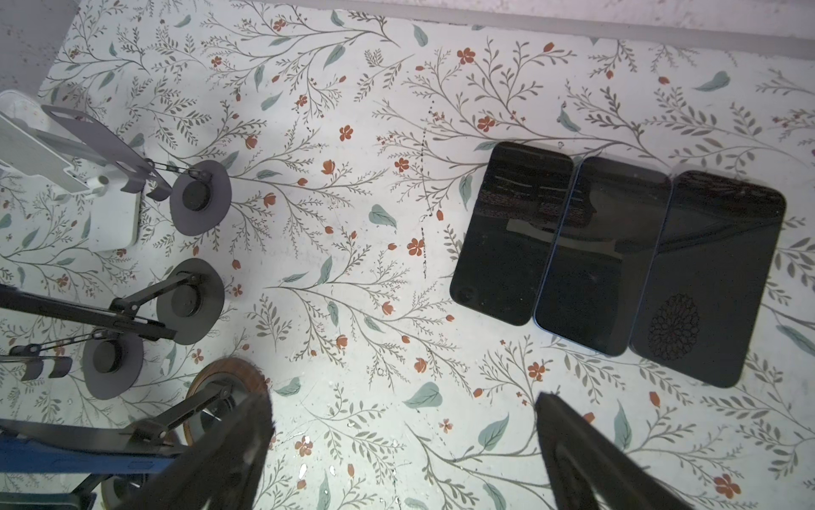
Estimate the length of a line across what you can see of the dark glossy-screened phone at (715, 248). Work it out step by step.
Actual size ≈ 14.9 cm
Edges: (681, 372), (734, 179)
Size in pixels = √((734 - 681)² + (372 - 179)²) = 200 px
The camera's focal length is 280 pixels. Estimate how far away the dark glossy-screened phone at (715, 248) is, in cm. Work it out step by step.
Distance = focal length · actual size / size in pixels = 280 · 14.9 / 200 = 20.9 cm
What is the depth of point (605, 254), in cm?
23.8
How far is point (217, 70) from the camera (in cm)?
36.8
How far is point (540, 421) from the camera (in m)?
0.10
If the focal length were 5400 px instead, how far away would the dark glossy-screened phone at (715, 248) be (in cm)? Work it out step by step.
Distance = focal length · actual size / size in pixels = 5400 · 14.9 / 200 = 402.3 cm
